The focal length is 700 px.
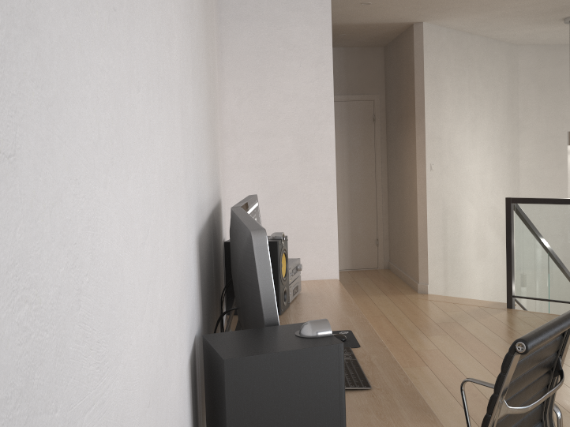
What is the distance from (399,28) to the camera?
23.2ft

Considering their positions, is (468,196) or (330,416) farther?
(468,196)

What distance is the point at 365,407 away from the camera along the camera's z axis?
6.32ft

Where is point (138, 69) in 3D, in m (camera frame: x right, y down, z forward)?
(-0.17, -0.17, 0.84)

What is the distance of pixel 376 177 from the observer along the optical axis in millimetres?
8463

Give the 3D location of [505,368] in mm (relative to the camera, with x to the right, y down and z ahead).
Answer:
(535, 375, 1677)

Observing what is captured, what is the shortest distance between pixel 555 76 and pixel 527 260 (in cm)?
343

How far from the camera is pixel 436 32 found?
6.95 m

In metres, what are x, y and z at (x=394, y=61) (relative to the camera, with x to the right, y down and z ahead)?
(1.23, -1.71, 7.79)

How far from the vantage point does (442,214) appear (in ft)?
23.4

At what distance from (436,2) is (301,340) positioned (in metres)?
5.07

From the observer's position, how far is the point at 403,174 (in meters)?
7.58

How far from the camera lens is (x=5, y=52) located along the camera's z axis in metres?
0.38

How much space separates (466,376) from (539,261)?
1.99 m

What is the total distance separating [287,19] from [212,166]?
1.58 m

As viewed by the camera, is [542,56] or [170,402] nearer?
[170,402]

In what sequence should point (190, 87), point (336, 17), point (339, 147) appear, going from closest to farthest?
point (190, 87) → point (336, 17) → point (339, 147)

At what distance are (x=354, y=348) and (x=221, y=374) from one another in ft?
4.07

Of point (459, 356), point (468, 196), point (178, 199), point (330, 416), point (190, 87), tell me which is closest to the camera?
point (178, 199)

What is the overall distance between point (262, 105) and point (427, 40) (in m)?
3.58

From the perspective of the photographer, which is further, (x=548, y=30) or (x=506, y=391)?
(x=548, y=30)

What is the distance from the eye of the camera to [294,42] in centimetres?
376

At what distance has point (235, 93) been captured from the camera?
3.77 m
